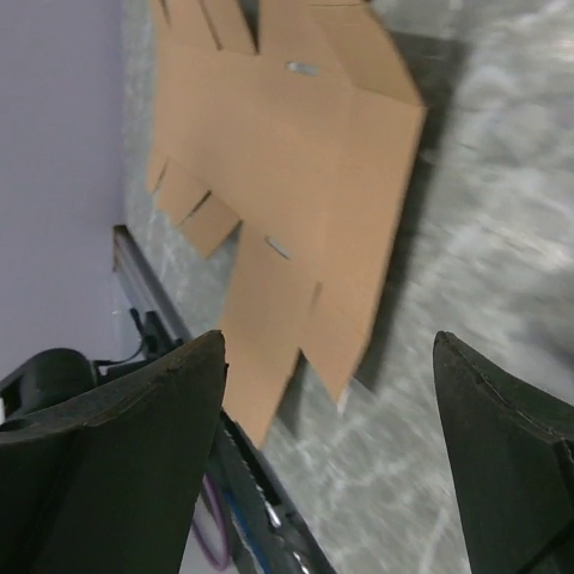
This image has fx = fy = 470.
Is the gripper's aim off the cardboard at pixel (289,116) by no more than 20 millimeters? (Y/N)
N
In the direction the gripper is pointing, how far off is the cardboard at pixel (289,116)?
165 millimeters
